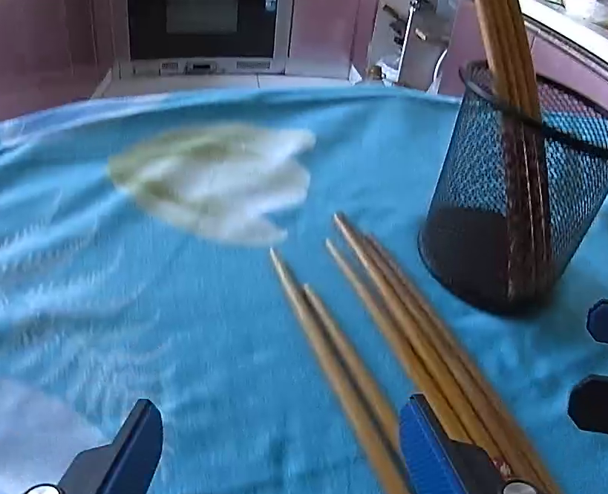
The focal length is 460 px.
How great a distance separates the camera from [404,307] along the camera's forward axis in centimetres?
19.8

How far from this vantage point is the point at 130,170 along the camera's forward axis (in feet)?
0.835

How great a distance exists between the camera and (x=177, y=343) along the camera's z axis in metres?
0.171

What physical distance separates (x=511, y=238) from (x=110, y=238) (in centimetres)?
18.5

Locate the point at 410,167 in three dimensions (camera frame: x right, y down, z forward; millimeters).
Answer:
(70, -53, 293)

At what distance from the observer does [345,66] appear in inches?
91.61

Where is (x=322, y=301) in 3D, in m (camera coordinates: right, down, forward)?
(0.008, 0.023, 0.197)

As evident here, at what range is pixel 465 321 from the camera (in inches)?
7.79

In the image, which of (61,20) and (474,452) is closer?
(474,452)

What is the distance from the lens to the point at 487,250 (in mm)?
192

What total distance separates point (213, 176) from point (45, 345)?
5.37 inches

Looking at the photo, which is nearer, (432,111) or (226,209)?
(226,209)

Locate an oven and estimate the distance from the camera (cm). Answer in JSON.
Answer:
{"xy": [211, 1], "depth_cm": 198.0}

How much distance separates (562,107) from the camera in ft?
0.664

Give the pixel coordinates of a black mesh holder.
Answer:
[528,209]

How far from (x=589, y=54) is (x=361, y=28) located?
1651mm

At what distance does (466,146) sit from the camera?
18.5cm

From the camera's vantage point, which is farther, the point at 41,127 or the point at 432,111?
the point at 432,111

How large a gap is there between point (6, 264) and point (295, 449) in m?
0.161
